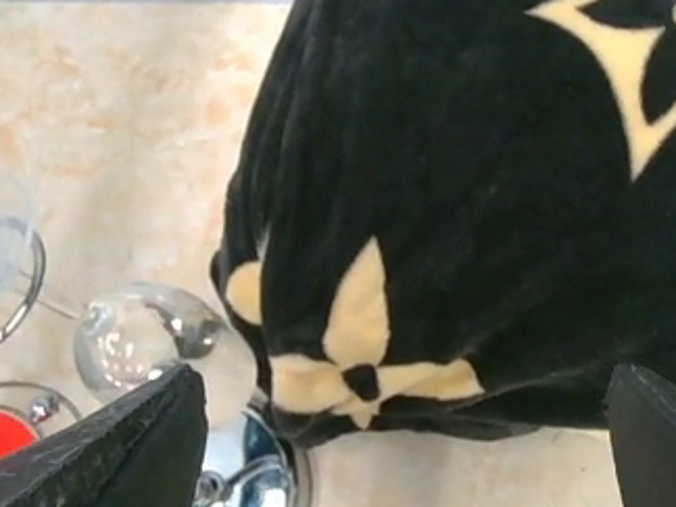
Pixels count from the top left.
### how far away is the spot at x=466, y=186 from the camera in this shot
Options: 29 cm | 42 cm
42 cm

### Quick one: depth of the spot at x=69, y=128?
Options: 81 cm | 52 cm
81 cm

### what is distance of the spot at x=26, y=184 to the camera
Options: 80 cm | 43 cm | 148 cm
80 cm

